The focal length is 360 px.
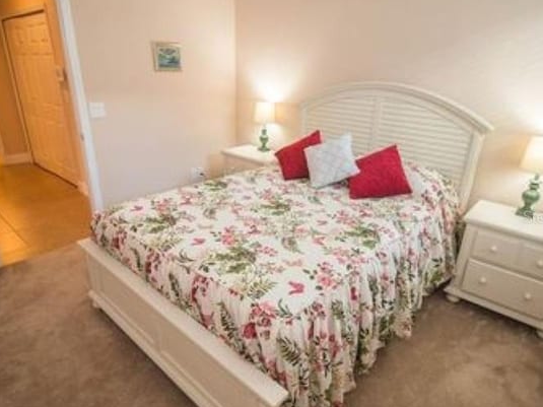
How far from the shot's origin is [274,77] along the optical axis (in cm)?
379

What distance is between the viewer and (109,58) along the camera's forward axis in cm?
313

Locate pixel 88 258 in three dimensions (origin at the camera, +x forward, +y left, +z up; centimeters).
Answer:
(224, 112, -34)

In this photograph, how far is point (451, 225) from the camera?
2517mm

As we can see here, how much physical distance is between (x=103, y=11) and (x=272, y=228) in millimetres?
2387

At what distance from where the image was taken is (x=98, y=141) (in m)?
3.23

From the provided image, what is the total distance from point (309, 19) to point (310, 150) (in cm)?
134

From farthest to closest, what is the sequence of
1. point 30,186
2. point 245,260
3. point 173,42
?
1. point 30,186
2. point 173,42
3. point 245,260

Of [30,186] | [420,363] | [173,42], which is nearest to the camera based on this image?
[420,363]

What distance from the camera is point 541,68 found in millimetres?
2302

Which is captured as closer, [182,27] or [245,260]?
[245,260]

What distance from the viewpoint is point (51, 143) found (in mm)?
4822

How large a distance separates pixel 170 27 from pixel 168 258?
8.57ft

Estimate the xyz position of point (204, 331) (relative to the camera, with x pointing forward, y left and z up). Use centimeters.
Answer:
(157, 29, -56)

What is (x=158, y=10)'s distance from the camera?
3.34 m

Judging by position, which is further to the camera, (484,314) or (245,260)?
(484,314)

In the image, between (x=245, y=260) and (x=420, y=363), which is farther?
(x=420, y=363)

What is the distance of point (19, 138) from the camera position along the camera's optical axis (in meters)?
5.36

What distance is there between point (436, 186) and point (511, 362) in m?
1.16

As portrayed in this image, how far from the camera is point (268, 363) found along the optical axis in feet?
4.36

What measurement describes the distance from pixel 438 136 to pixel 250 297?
2076 millimetres

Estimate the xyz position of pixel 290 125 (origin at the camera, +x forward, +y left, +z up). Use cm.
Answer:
(377, -20, 80)

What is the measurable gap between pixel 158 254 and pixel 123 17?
237cm
